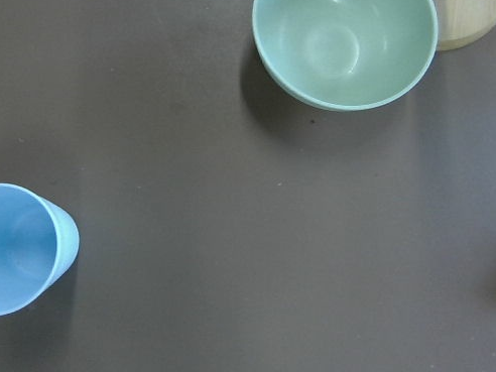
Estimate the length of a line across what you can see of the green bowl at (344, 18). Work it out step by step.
True span ≈ 13.3 cm
Edges: (253, 24), (437, 24)
Span in pixels = 437 − 253 = 184 px
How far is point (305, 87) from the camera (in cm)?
37.1
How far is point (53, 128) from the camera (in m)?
0.373
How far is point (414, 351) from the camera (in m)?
0.344
